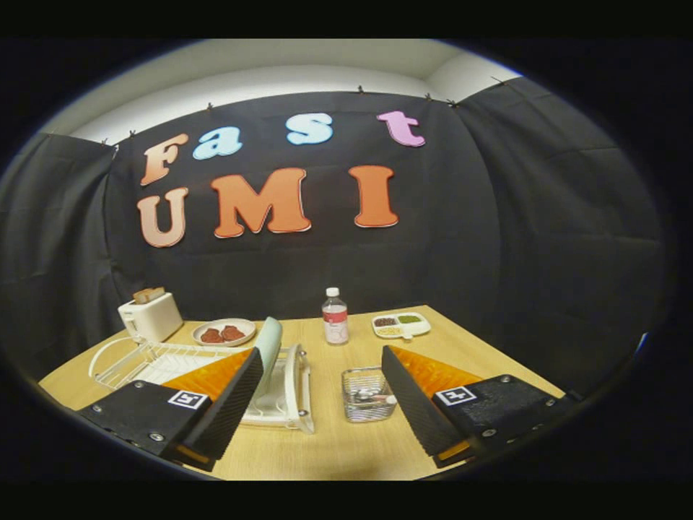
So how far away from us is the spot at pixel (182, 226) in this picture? 0.679 metres
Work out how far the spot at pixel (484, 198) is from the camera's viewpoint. 0.796 metres
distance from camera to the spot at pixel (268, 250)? 0.731 metres
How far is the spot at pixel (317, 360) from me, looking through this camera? 0.498 metres
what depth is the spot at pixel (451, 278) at 0.822 metres
